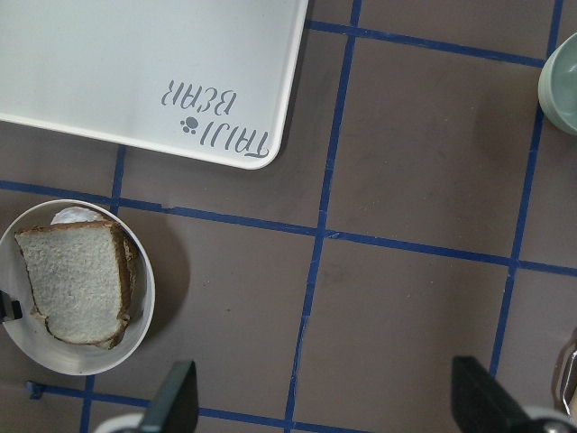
Gripper needs to go left or right to reach the plate @ 75,360? Left, that's it.
How far is the plate @ 75,360 beyond where the jaws currently end, along the gripper axis? Around 317 millimeters forward.
